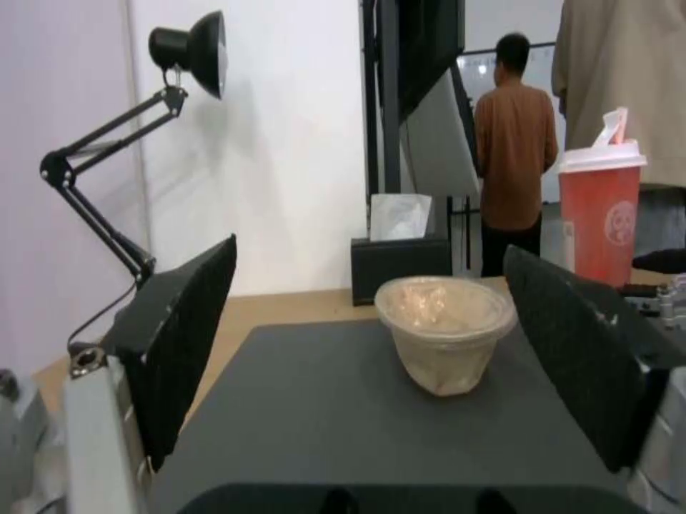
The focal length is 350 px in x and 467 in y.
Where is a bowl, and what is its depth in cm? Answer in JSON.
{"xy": [441, 340], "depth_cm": 31.4}
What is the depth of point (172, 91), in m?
0.656
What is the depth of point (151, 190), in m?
0.831
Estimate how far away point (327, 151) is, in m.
0.822
